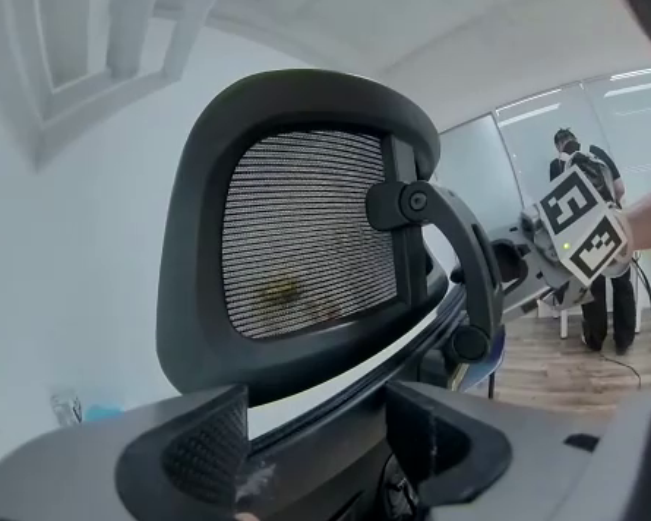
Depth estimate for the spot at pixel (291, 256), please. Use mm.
roughly 110 mm
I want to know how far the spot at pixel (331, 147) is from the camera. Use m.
roughly 0.113 m
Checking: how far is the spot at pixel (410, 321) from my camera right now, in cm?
roughly 12.5 cm
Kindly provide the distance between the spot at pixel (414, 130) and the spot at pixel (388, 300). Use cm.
roughly 10.8 cm
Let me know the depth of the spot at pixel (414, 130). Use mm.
roughly 125 mm
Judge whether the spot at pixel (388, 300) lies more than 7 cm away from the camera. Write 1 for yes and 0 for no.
1
